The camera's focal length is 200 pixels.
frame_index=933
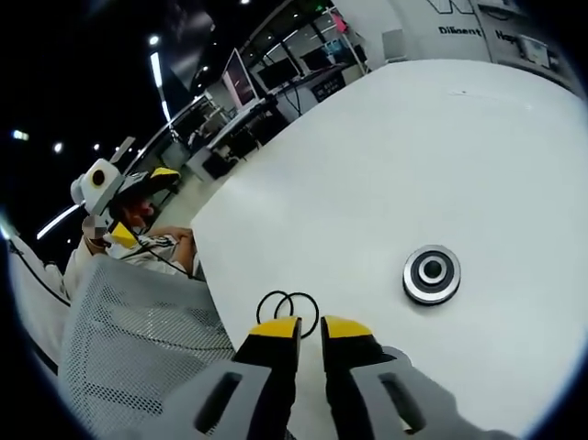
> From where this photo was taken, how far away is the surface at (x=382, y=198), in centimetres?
19.2cm
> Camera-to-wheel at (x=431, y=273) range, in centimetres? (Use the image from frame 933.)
10.4cm
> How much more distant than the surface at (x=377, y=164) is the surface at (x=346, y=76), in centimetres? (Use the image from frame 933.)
154.0cm
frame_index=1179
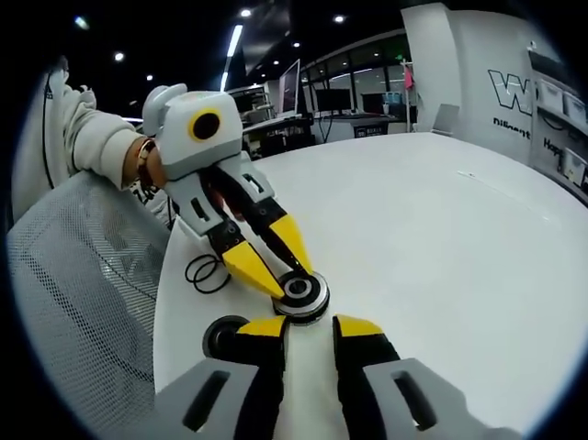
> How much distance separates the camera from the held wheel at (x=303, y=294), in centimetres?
12.9cm
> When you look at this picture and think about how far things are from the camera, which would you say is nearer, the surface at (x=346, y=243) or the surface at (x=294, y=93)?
The surface at (x=346, y=243)
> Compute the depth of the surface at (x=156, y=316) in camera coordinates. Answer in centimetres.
13.9cm
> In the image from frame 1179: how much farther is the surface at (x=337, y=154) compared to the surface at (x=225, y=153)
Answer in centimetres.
36.4cm
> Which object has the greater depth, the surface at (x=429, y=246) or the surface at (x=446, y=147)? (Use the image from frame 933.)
The surface at (x=446, y=147)
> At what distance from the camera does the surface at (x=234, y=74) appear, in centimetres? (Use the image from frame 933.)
57.4cm
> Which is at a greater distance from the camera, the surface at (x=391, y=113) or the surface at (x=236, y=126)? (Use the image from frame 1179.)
The surface at (x=391, y=113)
